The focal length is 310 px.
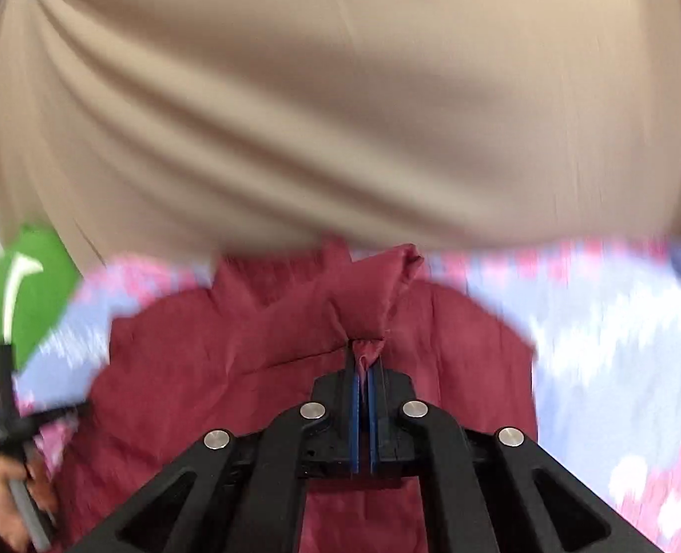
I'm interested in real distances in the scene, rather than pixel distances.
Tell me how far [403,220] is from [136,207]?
14.48 inches

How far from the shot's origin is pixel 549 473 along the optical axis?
0.047m

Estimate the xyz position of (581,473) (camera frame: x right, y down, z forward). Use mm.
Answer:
(183, 155, 142)

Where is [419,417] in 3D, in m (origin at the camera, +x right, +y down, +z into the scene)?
(0.021, 0.038, 0.074)

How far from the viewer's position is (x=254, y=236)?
14.44 inches

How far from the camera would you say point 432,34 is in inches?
6.93

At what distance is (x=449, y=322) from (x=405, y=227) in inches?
5.20

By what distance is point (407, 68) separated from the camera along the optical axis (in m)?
0.201

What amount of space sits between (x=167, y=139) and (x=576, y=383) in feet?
1.584

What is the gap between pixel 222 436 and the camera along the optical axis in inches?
2.57

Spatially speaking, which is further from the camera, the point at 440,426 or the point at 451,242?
the point at 451,242

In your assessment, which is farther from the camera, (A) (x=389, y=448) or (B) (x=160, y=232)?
(B) (x=160, y=232)

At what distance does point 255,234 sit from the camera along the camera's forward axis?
1.196ft

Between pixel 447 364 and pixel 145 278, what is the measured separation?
45.1 cm

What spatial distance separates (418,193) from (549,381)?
8.73 inches

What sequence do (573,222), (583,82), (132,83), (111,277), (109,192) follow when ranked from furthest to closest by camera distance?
(111,277), (109,192), (573,222), (132,83), (583,82)

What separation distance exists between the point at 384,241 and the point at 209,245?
0.235 metres

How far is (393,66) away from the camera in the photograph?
7.95 inches

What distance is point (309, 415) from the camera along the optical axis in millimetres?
77

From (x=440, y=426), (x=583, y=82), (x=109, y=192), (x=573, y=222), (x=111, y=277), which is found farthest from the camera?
(x=111, y=277)

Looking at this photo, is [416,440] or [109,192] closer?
[416,440]

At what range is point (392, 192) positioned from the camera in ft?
0.979

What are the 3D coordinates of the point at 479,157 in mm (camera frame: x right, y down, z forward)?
(130, -113, 253)
